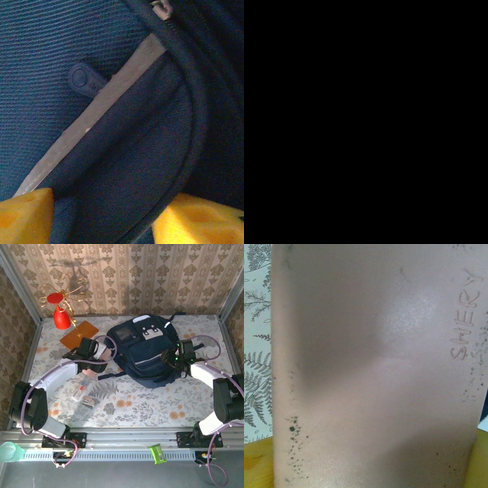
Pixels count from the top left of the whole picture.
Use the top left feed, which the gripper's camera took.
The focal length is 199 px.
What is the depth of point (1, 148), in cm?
11.2
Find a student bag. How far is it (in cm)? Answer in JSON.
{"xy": [11, 112], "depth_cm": 10.9}
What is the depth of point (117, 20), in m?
0.08
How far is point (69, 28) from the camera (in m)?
0.09
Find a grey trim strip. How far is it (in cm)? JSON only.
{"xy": [102, 106], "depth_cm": 8.5}
